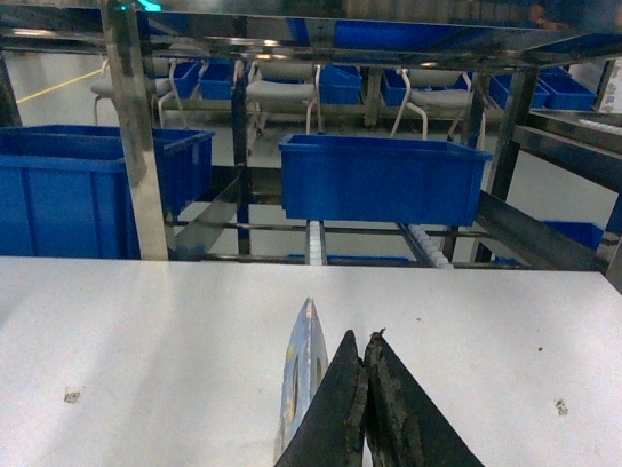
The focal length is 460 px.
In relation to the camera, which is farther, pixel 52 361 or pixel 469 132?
pixel 469 132

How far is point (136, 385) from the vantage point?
445 millimetres

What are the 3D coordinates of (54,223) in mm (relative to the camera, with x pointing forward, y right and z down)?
(693, -383, -14)

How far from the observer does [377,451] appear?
0.272ft

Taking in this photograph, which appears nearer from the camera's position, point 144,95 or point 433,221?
point 144,95

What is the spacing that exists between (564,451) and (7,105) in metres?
1.52

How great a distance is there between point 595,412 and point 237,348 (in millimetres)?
357

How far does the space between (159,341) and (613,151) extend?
866 millimetres

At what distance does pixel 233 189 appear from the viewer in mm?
1241

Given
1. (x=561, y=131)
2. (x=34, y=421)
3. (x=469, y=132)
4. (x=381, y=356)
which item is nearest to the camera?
(x=381, y=356)

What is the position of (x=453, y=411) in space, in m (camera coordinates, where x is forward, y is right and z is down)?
(0.425, 0.134, 0.167)

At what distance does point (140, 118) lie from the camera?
551 millimetres

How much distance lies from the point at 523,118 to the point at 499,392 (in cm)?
96.7

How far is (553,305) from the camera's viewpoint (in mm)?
578

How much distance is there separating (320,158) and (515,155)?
575 millimetres

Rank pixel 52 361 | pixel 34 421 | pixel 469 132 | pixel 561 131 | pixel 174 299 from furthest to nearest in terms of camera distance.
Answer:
pixel 469 132, pixel 561 131, pixel 174 299, pixel 52 361, pixel 34 421

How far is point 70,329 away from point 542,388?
50.7 centimetres

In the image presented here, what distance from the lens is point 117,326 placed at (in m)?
0.52

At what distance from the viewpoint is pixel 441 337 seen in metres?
0.52

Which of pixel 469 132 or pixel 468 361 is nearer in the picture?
pixel 468 361

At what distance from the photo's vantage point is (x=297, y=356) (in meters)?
0.29

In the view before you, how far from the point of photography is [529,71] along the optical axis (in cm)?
112.3

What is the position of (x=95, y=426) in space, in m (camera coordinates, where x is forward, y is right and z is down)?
(0.402, -0.188, 0.169)
